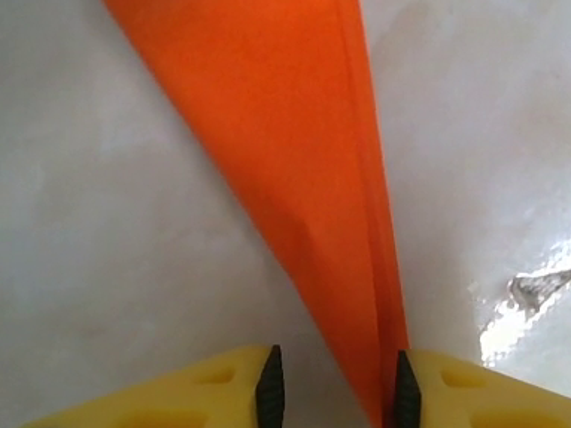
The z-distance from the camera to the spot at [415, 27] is 9.1cm.
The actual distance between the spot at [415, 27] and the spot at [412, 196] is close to 2.7cm.
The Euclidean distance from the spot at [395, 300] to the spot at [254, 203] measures 2.8cm.
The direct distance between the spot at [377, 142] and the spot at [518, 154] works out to 2.4cm.
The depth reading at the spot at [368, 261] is 9.6cm.
